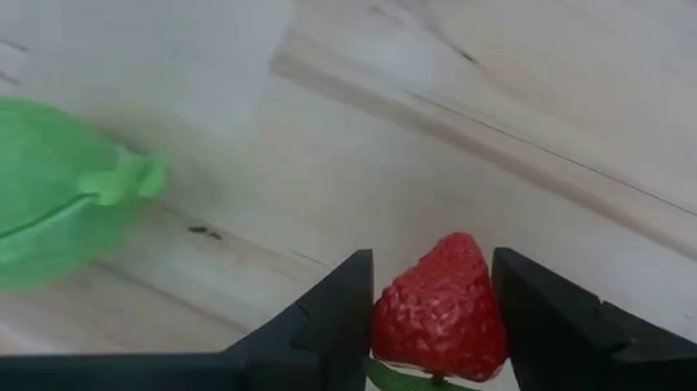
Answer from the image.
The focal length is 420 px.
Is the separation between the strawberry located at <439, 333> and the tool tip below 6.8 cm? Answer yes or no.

Yes

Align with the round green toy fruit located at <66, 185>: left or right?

Left

